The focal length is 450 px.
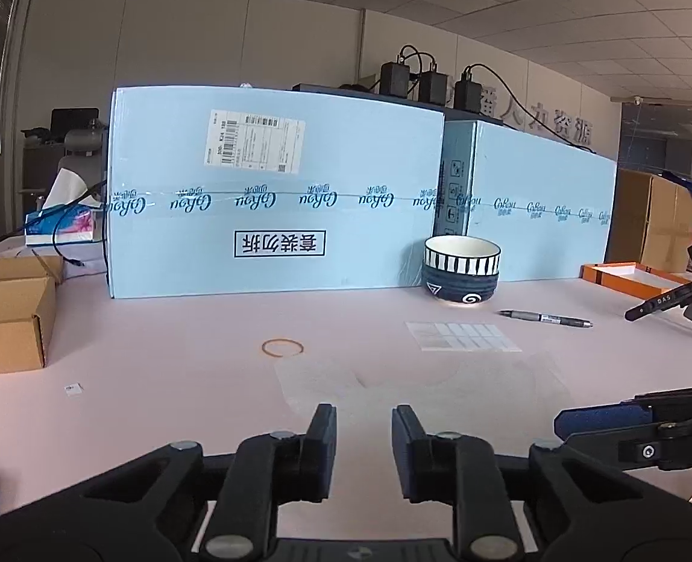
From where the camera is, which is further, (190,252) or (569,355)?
(190,252)

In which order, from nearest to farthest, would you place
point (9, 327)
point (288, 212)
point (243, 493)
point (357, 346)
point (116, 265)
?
1. point (243, 493)
2. point (9, 327)
3. point (357, 346)
4. point (116, 265)
5. point (288, 212)

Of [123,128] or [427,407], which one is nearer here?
[427,407]

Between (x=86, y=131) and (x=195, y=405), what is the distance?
373.9cm

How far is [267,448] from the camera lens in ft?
0.307

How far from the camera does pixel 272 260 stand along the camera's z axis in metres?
0.629

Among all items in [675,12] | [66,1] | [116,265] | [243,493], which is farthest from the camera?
[66,1]

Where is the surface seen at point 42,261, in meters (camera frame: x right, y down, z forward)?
(-0.465, -0.037, 0.580)

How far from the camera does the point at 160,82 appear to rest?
3.686 meters

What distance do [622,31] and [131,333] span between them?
15.663 ft

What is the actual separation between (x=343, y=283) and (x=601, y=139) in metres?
6.899

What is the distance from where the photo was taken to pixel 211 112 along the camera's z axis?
54.3 cm

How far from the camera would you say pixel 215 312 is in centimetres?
54.1

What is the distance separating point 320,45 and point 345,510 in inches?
185.51

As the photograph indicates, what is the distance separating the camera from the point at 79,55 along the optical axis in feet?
10.756

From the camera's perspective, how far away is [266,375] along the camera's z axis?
15.20 inches

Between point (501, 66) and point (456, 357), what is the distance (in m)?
5.653

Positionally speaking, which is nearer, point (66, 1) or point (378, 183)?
point (378, 183)

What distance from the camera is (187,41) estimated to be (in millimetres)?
3676

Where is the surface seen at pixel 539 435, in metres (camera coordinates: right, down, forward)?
(0.150, 0.118, 0.313)

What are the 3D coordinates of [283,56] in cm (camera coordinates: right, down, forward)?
(-62.8, -222.9, 407.8)

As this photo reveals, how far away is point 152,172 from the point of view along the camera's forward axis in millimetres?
536

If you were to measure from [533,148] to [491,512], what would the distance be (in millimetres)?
822
